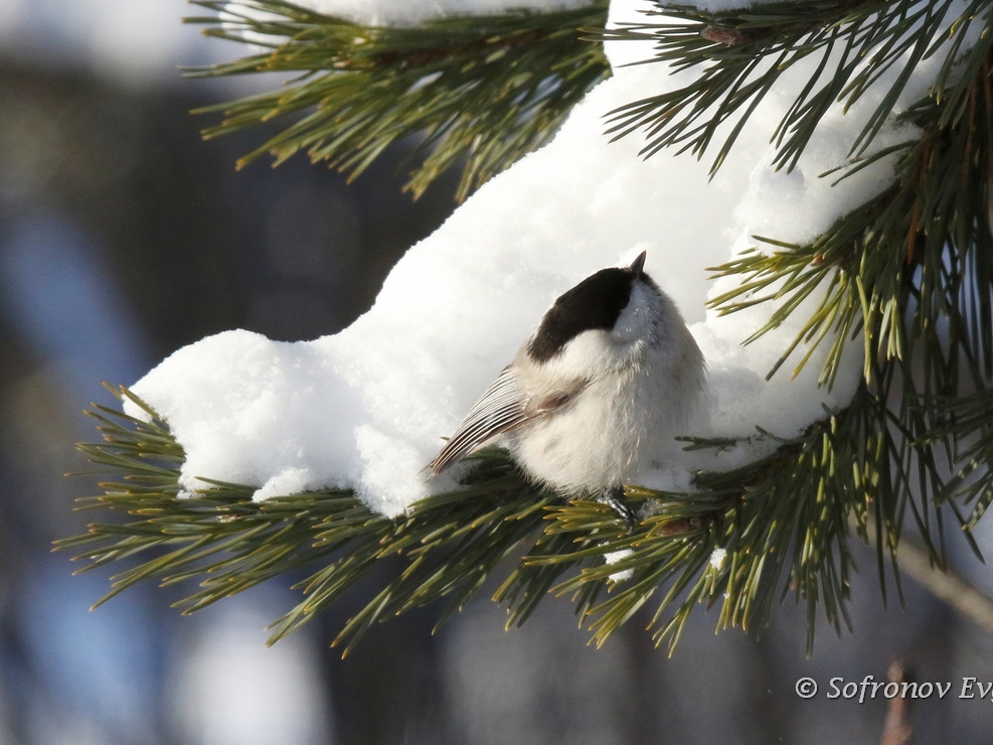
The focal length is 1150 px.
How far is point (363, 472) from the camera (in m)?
0.28
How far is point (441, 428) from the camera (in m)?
0.30
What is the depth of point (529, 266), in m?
0.33
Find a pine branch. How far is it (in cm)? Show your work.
Location: (509, 515)
Edges: (56, 546), (938, 540)
Size in pixels = sqrt((938 - 56)**2 + (546 - 540)**2) = 882 px
Real size ~ 21.2 cm
Distance = focal length * real size / size in pixels = 1150 * 21.2 / 882 = 27.6 cm
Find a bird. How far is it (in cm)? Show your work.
Location: (593, 389)
Edges: (434, 473), (677, 312)
Size in pixels = sqrt((677 - 434)**2 + (473 - 312)**2) = 291 px
Real size ~ 8.3 cm
Distance = focal length * real size / size in pixels = 1150 * 8.3 / 291 = 32.8 cm
